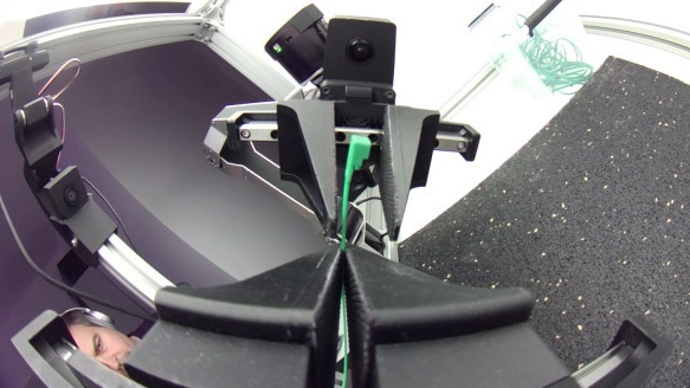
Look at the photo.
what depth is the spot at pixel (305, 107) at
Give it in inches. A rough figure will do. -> 5
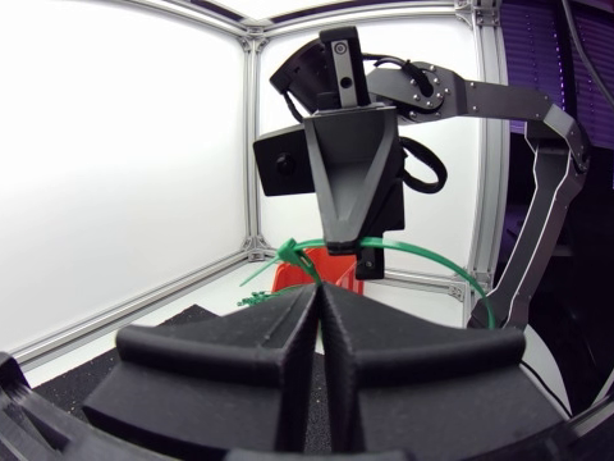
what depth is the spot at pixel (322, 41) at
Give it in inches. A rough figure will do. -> 5
